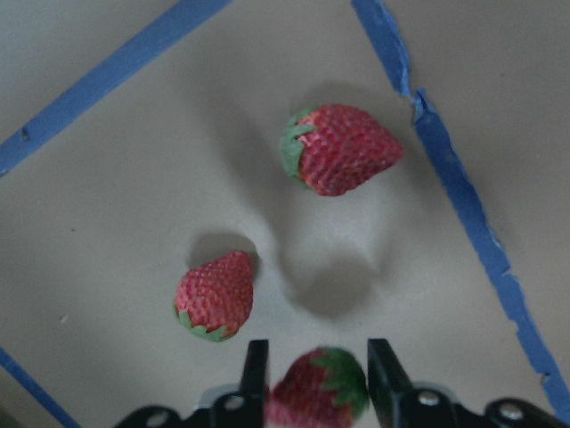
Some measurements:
[request] Compared to 0.015 m, is the red strawberry located at (333,146) wider? Write 1 for yes and 0 for no.
[reply] 1
[request] How far does the camera sit from the red strawberry located at (333,146)? (Unit: m) Just the number.
[reply] 0.130
